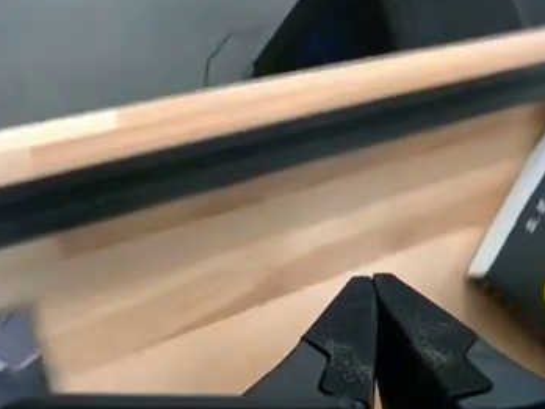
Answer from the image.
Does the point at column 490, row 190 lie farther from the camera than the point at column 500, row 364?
Yes
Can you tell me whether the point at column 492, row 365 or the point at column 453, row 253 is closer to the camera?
The point at column 492, row 365
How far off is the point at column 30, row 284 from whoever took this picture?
0.201 m
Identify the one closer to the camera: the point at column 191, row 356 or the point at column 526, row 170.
The point at column 191, row 356
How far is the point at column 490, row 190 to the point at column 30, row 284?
0.227 m
